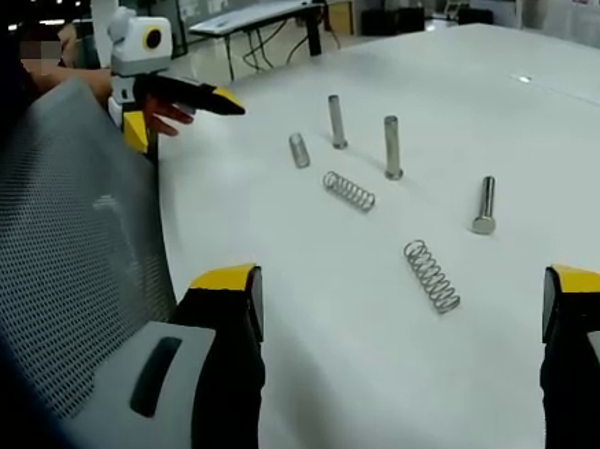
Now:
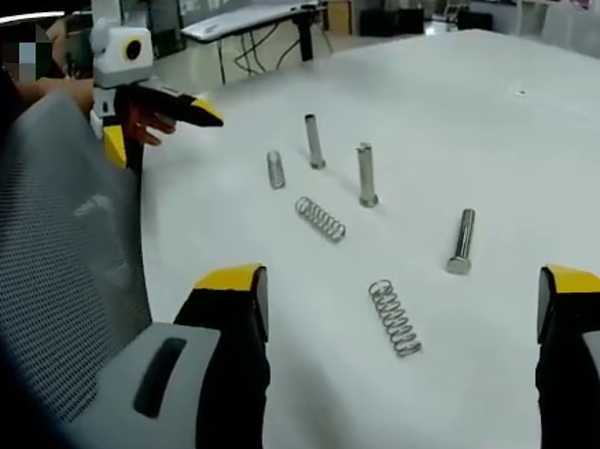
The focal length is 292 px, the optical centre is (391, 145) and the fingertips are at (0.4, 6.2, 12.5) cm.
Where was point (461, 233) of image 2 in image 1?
[484, 197]
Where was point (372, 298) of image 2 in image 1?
[407, 260]
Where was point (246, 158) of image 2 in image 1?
[267, 143]
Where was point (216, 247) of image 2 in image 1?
[239, 230]
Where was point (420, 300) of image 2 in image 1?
[450, 260]
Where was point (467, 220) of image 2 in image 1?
[488, 186]
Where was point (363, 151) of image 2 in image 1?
[389, 123]
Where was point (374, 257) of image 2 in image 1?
[403, 224]
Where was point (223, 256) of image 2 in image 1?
[247, 238]
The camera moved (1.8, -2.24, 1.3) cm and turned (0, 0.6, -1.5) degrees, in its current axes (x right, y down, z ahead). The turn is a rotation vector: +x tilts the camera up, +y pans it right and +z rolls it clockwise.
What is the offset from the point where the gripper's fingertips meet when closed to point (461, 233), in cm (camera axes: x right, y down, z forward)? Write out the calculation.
Same point in image 1: (484, 197)
Lens distortion: small
With the camera's turn undone = (484, 197) rotated by (0, -0.6, 1.5) degrees = (479, 199)
Disparity in y = 199 - 233 = -34 px
Pixels from centre = 199 - 145 = 54 px
Depth = (focal length * move down - pixels from centre * move ahead) / disparity = (292 * (-2.24) - 54 * 1.3) / (-34) = (-654.08 - 70.2) / (-34) = -724.28 / (-34) = 21.3 cm
Right of the camera: about 5.4 cm
Down from the camera: about 6.7 cm
Offset = (right, down, depth) - fingertips = (5.4, 6.7, 21.3) - (0.4, 6.2, 12.5) = (5.0, 0.5, 8.8) cm
Between the fingers? no
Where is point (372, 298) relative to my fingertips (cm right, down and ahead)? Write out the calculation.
Same point in image 1: (407, 260)
Lens distortion: too large to triangulate
Depth: about 17.0 cm
Right of the camera: about -1.2 cm
Down from the camera: about 9.9 cm
Offset = (right, down, depth) - fingertips = (-1.2, 9.9, 17.0) - (0.4, 6.2, 12.5) = (-1.6, 3.7, 4.5) cm
Between the fingers? no
